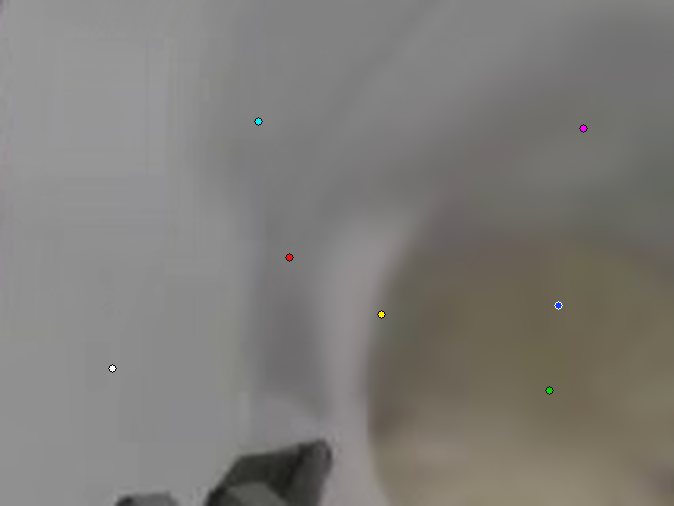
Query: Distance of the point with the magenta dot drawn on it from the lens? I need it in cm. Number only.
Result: 24.5
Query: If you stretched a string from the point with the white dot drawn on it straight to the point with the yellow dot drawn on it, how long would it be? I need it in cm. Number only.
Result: 7.5
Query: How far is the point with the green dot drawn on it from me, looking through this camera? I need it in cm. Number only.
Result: 24.8
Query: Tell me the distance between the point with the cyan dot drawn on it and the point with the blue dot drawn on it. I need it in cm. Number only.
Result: 9.0
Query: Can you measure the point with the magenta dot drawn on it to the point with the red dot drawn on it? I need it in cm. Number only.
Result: 7.7
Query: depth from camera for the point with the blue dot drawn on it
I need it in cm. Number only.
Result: 24.8
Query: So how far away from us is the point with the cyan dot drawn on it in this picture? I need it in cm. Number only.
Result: 27.1
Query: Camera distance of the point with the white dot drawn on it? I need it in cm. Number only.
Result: 27.9
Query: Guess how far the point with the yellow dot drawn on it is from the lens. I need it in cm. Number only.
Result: 25.2
